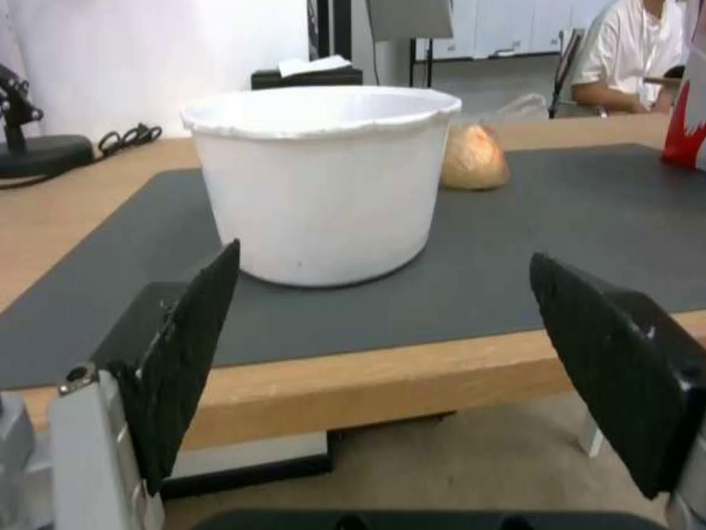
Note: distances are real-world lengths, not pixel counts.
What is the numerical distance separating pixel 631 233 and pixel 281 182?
0.346 m

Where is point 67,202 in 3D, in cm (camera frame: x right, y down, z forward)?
(-36.3, -5.9, 47.3)

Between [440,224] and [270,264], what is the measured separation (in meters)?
0.188

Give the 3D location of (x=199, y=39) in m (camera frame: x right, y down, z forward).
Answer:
(-0.307, -0.339, 0.749)

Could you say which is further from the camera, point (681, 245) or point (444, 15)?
point (444, 15)

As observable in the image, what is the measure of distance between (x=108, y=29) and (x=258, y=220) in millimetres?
687

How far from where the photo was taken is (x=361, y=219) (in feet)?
0.904

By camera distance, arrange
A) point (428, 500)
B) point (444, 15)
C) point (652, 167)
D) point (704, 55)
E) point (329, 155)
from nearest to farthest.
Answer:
1. point (329, 155)
2. point (704, 55)
3. point (652, 167)
4. point (428, 500)
5. point (444, 15)

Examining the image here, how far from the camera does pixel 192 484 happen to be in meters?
1.072

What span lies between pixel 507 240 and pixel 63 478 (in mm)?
359

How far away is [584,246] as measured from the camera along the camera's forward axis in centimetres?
34.7

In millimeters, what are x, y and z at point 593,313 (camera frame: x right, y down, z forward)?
(64, 10, 98)

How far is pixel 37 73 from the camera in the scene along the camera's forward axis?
0.726 m

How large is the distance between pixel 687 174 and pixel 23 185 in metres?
0.917

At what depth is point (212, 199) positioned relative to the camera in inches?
11.58

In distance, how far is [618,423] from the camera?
9.0 centimetres

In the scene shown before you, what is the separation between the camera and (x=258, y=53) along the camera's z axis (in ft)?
2.533

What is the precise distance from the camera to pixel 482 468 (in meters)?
1.123

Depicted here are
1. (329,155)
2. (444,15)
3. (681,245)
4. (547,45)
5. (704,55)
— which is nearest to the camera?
(329,155)

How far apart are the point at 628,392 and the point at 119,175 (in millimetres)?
648

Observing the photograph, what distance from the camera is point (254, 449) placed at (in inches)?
42.39

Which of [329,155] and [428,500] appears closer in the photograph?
[329,155]

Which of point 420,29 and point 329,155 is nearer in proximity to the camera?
point 329,155
